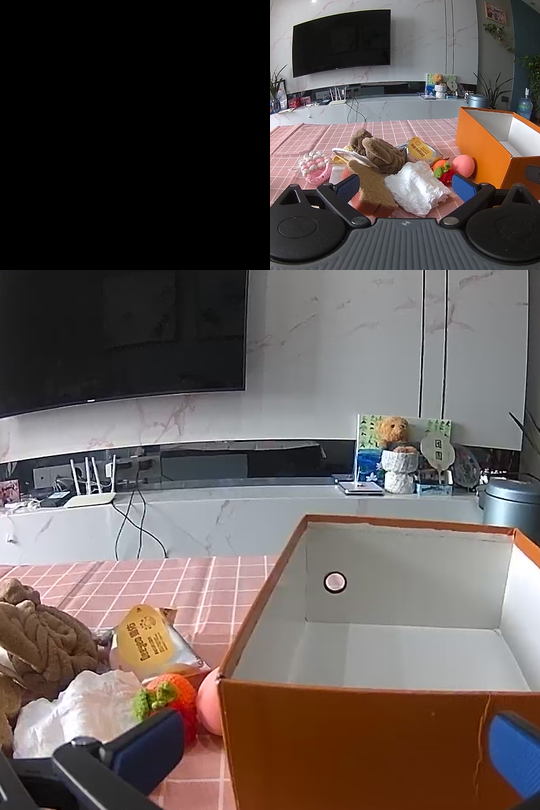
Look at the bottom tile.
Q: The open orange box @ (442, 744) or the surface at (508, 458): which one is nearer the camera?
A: The open orange box @ (442, 744).
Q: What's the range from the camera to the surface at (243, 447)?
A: 1.88 m.
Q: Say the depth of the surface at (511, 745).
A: 0.11 m.
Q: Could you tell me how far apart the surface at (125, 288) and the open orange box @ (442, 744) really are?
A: 1.89 m.
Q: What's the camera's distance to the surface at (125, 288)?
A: 1.59 m.
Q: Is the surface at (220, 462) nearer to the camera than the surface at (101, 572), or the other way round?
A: The surface at (101, 572).
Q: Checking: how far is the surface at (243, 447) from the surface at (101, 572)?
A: 1.28 m.
